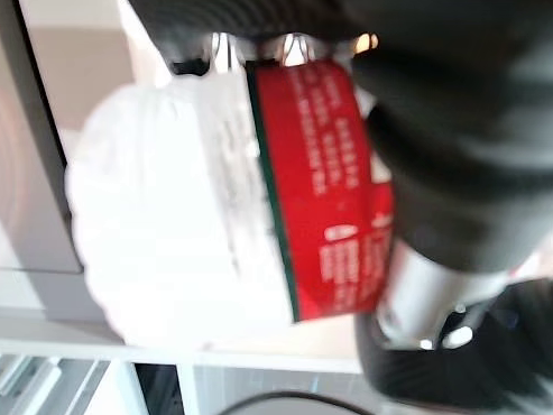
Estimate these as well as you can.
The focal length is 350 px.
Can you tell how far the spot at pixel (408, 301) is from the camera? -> 8.5 cm or so.
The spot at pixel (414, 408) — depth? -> Depth: 10.6 cm.
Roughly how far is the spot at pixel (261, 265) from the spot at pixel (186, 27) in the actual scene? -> roughly 5.4 cm
